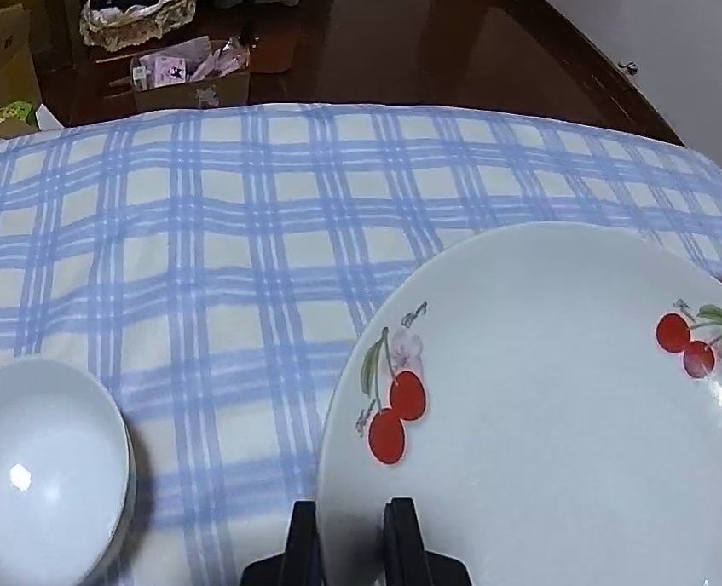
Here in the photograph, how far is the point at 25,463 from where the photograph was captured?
209 millimetres

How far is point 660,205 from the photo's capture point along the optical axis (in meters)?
0.42

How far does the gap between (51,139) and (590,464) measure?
0.42 m

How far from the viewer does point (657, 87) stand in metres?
1.32

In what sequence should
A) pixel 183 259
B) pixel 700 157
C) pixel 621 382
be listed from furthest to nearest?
pixel 700 157 > pixel 183 259 > pixel 621 382

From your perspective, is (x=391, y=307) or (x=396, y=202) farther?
(x=396, y=202)

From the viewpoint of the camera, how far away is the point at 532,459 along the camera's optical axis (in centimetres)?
14.8

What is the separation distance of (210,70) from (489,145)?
0.79 m

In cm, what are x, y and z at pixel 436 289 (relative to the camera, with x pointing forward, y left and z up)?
(15.1, -2.2, 0.1)

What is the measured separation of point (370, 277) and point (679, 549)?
0.23 metres

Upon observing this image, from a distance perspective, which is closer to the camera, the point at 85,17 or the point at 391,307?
the point at 391,307

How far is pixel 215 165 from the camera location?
1.136ft

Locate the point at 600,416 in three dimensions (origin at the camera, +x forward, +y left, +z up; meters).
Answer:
(0.160, -0.081, -0.039)

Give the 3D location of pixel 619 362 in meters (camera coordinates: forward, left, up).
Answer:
(0.170, -0.092, -0.022)

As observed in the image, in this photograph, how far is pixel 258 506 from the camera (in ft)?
0.74

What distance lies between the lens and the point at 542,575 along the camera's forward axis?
128 millimetres

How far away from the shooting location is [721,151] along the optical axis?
1.15m

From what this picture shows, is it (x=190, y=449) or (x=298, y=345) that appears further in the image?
(x=298, y=345)

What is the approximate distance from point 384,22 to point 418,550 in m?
1.67

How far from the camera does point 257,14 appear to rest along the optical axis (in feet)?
4.37

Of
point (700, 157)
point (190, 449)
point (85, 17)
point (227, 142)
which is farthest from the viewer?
point (85, 17)

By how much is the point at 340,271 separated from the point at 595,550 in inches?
8.54

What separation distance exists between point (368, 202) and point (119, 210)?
16.4 cm
